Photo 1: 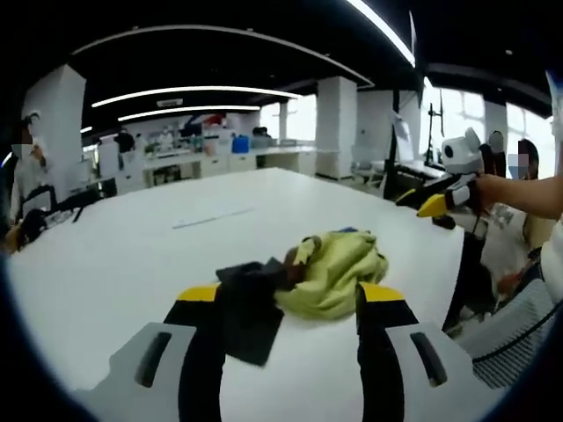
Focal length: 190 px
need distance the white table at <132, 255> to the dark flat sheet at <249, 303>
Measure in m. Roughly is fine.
Approx. 0.31 m.
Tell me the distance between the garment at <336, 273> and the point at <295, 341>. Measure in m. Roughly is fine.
Approx. 0.11 m.
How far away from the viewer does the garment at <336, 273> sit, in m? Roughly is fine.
Approx. 0.25 m.
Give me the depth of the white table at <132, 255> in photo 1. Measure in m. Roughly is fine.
Approx. 0.31 m.
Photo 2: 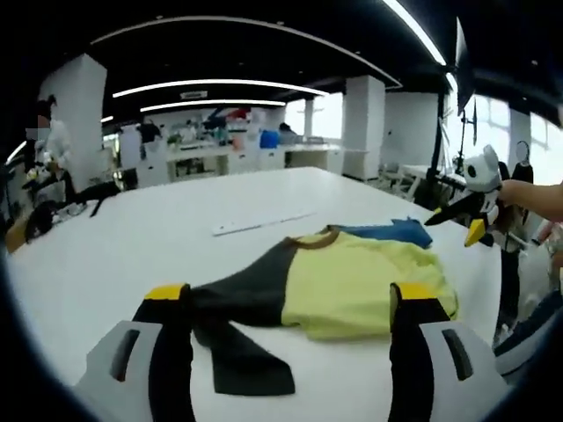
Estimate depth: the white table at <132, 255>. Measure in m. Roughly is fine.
Approx. 0.30 m.
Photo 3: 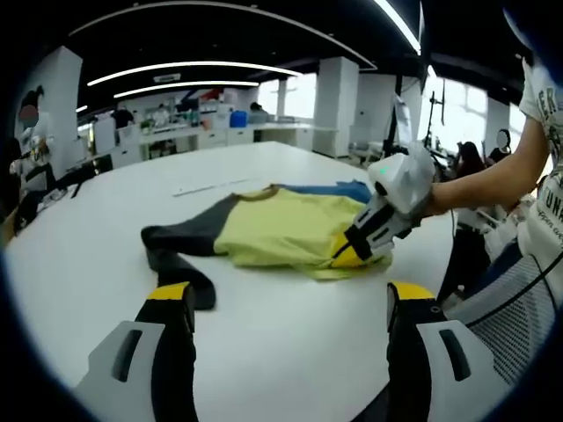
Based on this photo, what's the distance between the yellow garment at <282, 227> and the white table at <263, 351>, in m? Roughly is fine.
Approx. 0.23 m.
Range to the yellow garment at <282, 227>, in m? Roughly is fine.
Approx. 0.35 m.
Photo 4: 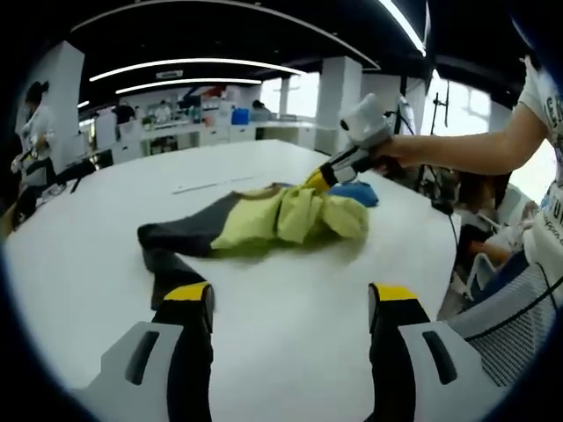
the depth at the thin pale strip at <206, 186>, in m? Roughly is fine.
Approx. 0.48 m.
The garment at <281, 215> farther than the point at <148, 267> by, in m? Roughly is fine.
Approx. 0.10 m.
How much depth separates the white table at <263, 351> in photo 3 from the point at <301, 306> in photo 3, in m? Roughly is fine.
Approx. 0.06 m.
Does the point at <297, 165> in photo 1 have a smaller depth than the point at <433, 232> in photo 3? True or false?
False.
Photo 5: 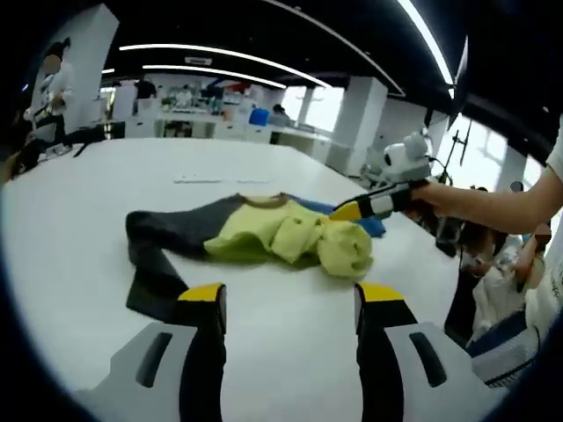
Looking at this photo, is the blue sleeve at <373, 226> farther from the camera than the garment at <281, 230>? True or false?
True.
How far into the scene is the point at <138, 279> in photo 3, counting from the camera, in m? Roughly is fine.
Approx. 0.20 m.
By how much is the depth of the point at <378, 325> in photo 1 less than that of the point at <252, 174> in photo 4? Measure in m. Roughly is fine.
0.52 m.
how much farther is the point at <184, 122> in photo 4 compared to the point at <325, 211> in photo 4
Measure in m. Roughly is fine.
Approx. 3.93 m.
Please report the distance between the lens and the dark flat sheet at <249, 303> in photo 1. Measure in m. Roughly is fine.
Approx. 0.24 m.
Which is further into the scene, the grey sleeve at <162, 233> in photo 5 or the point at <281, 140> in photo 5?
The point at <281, 140> in photo 5.
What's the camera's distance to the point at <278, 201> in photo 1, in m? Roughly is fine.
Approx. 0.66 m.
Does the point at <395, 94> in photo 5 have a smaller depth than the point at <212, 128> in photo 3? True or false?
False.
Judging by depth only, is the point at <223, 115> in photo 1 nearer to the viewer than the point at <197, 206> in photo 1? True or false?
False.
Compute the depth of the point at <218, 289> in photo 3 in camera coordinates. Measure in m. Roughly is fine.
Approx. 0.22 m.
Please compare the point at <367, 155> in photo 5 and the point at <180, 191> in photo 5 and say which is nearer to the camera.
The point at <180, 191> in photo 5.
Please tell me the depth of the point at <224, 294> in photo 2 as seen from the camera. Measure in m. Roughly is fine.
Approx. 0.23 m.
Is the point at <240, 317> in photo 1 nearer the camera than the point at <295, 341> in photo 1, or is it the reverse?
The point at <295, 341> in photo 1.
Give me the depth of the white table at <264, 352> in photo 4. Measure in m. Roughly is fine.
Approx. 0.15 m.
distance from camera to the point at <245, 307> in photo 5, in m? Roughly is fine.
Approx. 0.19 m.
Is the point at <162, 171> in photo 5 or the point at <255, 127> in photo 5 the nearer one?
The point at <162, 171> in photo 5.
